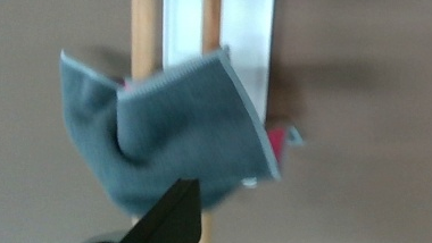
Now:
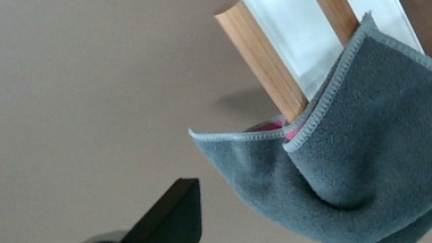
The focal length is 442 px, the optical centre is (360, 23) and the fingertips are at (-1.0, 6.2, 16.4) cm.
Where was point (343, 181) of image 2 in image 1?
[140, 138]
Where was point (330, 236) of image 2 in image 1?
[105, 172]
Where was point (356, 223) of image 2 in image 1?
[129, 172]
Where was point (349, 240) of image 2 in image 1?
[116, 180]
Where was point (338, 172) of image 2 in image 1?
[141, 130]
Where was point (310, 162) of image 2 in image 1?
[127, 114]
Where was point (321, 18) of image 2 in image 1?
[198, 31]
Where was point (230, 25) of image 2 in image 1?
out of view
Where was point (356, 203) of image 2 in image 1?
[138, 159]
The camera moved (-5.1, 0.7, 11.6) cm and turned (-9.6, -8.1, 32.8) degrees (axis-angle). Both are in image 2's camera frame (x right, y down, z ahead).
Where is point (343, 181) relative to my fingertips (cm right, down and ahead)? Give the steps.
Match in image 1: (140, 138)
Lens distortion: small
Without the rotation = (140, 138) rotated by (9.6, 8.1, -32.8) degrees = (285, 136)
Shift in x = 285 - 343 = -58 px
Pixels from centre = 285 - 360 = -75 px
Depth = (focal length · move right - pixels from centre · move ahead) / shift = (442 · (-5.1) - (-75) · 11.6) / (-58) = (-2254.2 - (-870)) / (-58) = -1384.2 / (-58) = 23.9 cm
Right of the camera = (x - centre x) · depth / focal length = (343 - 360) · 23.9 / 442 = -0.9 cm
Down from the camera = (y - centre y) · depth / focal length = (181 - 23) · 23.9 / 442 = 8.5 cm
From the fingertips = (right, down, depth) - fingertips = (-0.9, 8.5, 23.9) - (-1.0, 6.2, 16.4) = (0.1, 2.3, 7.5) cm
Between the fingers? no
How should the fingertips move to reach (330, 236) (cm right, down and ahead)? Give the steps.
Match in image 1: (105, 172)
Lens distortion: small
Without the rotation = (105, 172) rotated by (9.6, 8.1, -32.8) degrees = (278, 175)
Shift in y = 175 - 236 = -61 px
Pixels from centre = 175 - 23 = 152 px
Depth = (focal length · move down - pixels from centre · move ahead) / shift = (442 · 0.7 - 152 · 11.6) / (-61) = (309.4 - 1763.2) / (-61) = -1453.8 / (-61) = 23.8 cm
Right of the camera = (x - centre x) · depth / focal length = (330 - 360) · 23.8 / 442 = -1.6 cm
Down from the camera = (y - centre y) · depth / focal length = (236 - 23) · 23.8 / 442 = 11.5 cm
From the fingertips = (right, down, depth) - fingertips = (-1.6, 11.5, 23.8) - (-1.0, 6.2, 16.4) = (-0.6, 5.3, 7.4) cm
Between the fingers? no
